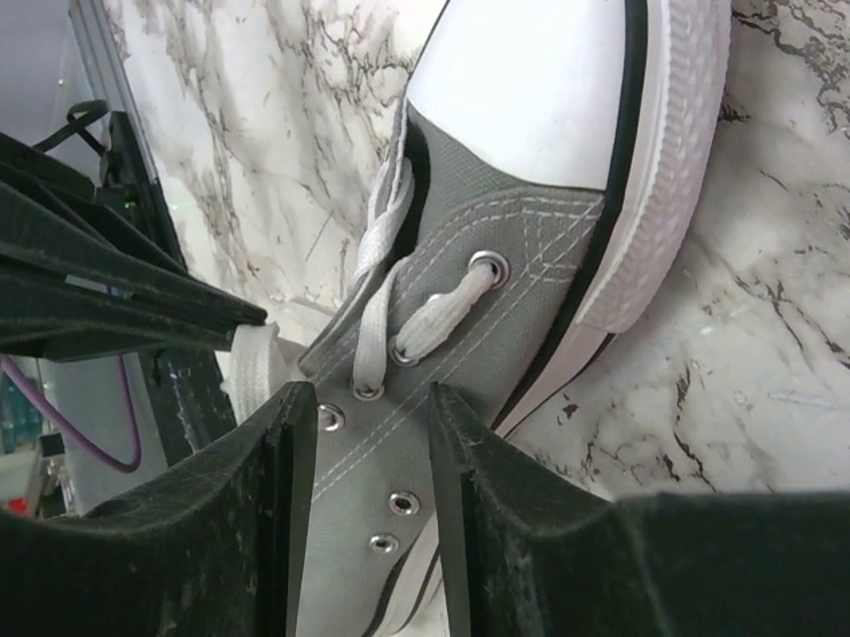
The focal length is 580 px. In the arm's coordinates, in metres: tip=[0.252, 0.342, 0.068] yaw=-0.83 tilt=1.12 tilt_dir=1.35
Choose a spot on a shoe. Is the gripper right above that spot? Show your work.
Shoe: pixel (536, 188)
Going straight down, the gripper lands at: (379, 391)
Gap right in the picture ≈ 0.043 m
Gap up in the picture ≈ 0.047 m
Picture right, in the arm's axes = (cos(yaw), sin(yaw)) = (cos(-0.83), sin(-0.83)) = (0.675, -0.738)
Picture up, in the arm's axes = (-sin(yaw), cos(yaw)) = (0.738, 0.675)
Move = gap right × picture right + gap up × picture up = 0.043 × (0.675, -0.738) + 0.047 × (0.738, 0.675) = (0.064, 0.000) m
Target = tip + move = (0.252, 0.342) + (0.064, 0.000) = (0.316, 0.342) m
Length of the move = √(0.064² + 0.000²) = 0.064 m
Lined up (within 0.02 m)? 0.064 ≥ 0.02, so no
